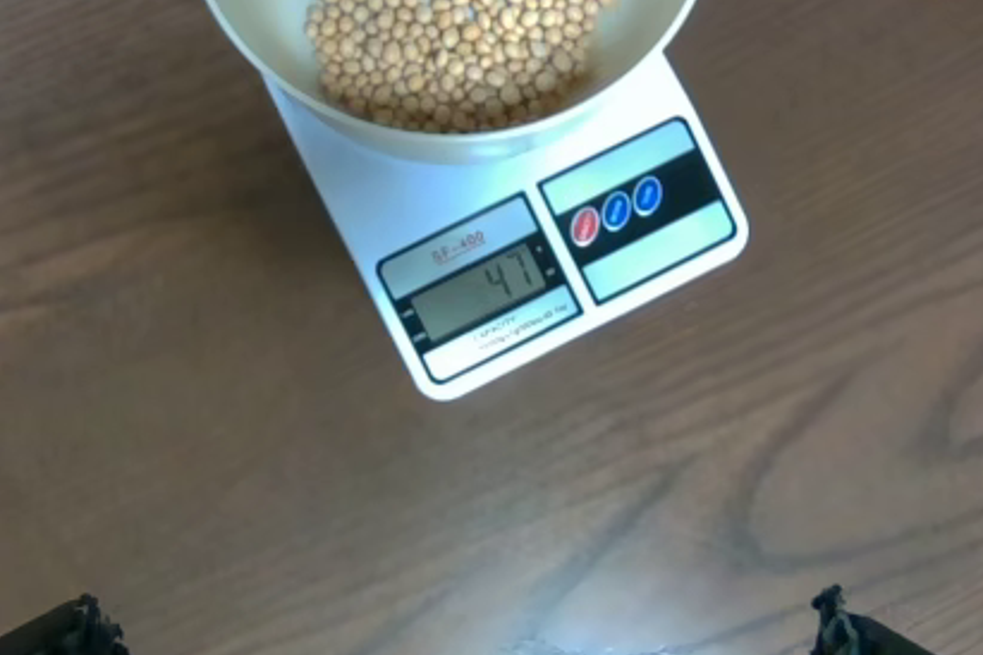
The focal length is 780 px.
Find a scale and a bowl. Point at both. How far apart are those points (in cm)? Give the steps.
Scale: pixel (527, 256), depth ≈ 31.3 cm
Bowl: pixel (448, 44), depth ≈ 29.0 cm
Difference in the image plane ≈ 8.2 cm
Depth difference = 31.3 - 29.0 = 2.3 cm
Distance = sqrt(difference in the image plane^2 + depth difference^2) = sqrt(8.2^2 + 2.3^2) = 8.5 cm
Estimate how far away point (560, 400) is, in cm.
32.6
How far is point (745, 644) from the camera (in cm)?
31.8
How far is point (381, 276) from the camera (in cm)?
31.0
